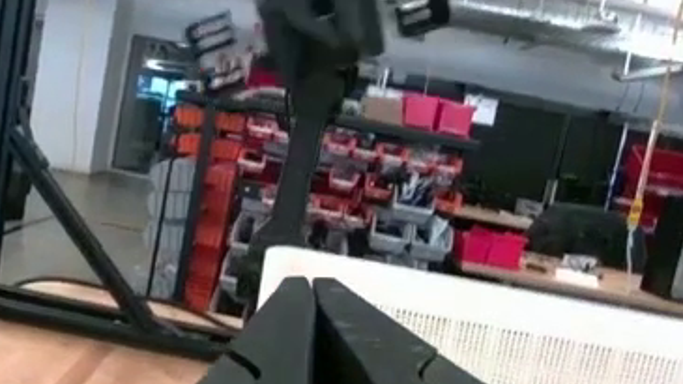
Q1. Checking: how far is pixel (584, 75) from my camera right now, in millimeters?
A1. Its depth is about 4146 mm.

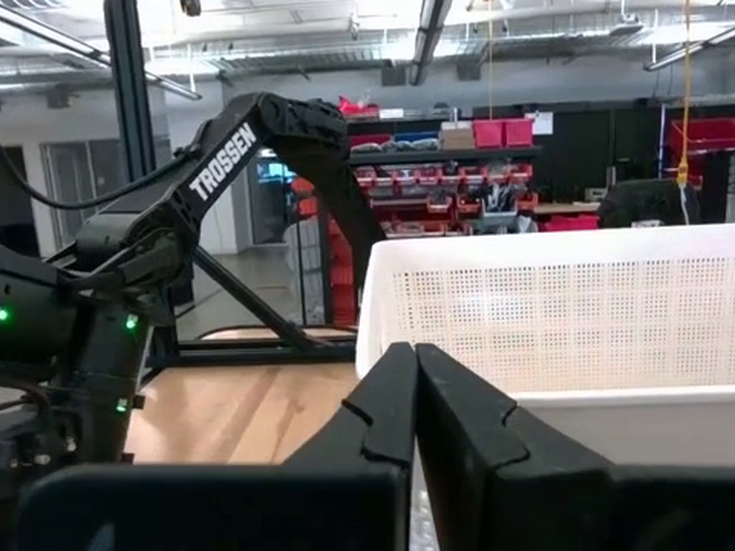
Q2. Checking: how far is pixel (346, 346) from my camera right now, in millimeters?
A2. Its depth is about 733 mm.

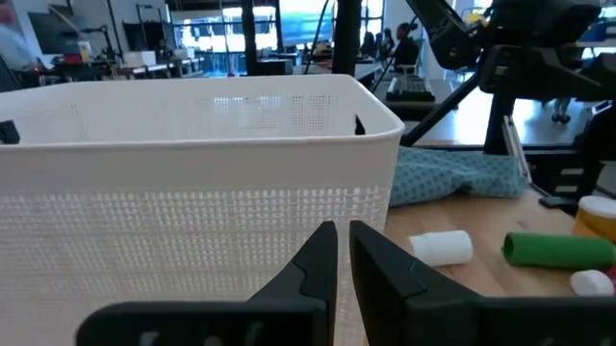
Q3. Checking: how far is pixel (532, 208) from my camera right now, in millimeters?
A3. Its depth is about 494 mm.

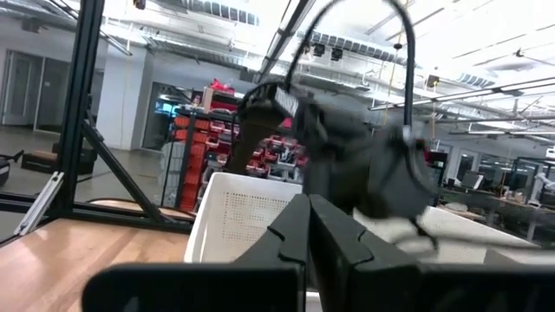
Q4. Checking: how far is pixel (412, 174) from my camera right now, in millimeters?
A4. Its depth is about 229 mm.

